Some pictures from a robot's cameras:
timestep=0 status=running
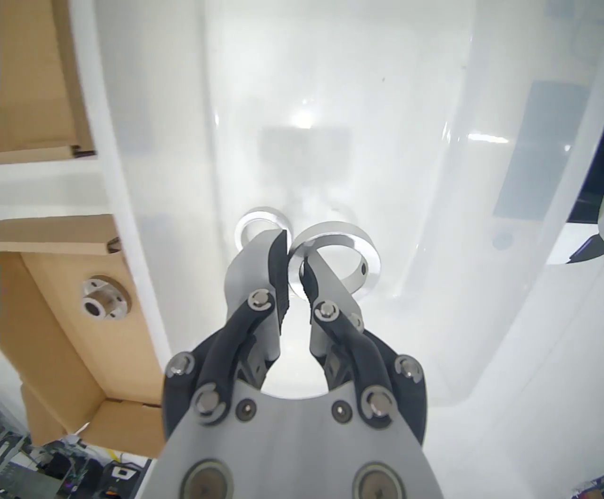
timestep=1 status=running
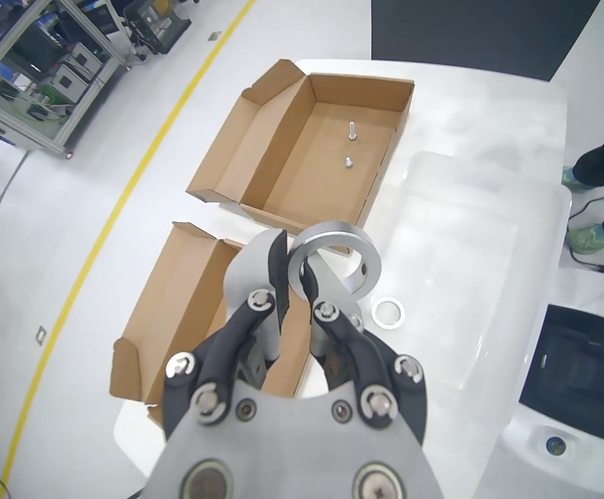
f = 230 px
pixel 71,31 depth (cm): 200.7
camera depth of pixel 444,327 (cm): 32.8
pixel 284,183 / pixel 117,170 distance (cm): 218.8
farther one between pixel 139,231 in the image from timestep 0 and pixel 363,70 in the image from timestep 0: pixel 363,70 in the image from timestep 0
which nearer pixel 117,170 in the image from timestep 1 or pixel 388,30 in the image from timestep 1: pixel 388,30 in the image from timestep 1
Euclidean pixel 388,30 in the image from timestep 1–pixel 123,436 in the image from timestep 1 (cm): 159.1
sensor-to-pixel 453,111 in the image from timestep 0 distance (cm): 15.0
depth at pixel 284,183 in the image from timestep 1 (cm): 47.7
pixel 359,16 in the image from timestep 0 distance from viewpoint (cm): 13.2
